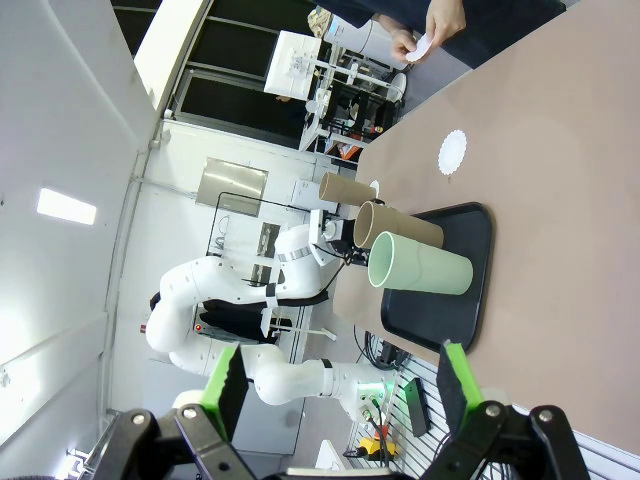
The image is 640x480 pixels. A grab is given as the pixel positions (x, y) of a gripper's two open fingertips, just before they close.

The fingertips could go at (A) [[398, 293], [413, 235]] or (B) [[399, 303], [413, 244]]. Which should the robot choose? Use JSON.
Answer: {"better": "A", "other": "finger_hits_object"}

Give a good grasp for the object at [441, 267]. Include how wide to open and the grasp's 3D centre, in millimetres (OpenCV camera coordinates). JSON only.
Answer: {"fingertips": [[401, 292], [408, 234]], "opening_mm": 89, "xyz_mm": [125, 23, 528]}

